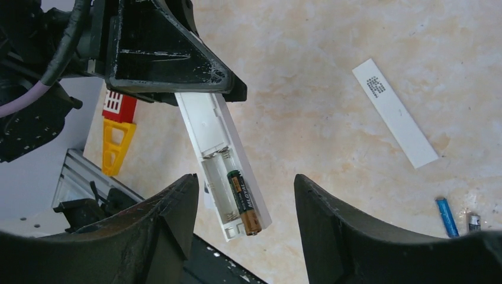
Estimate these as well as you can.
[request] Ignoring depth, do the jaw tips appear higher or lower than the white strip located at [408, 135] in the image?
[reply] lower
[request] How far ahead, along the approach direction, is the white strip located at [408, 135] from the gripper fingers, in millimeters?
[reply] 129
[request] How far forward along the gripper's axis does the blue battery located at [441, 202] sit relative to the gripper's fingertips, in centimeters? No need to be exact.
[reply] 5
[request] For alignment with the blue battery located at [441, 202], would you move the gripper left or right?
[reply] right
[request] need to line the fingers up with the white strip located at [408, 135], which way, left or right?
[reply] right
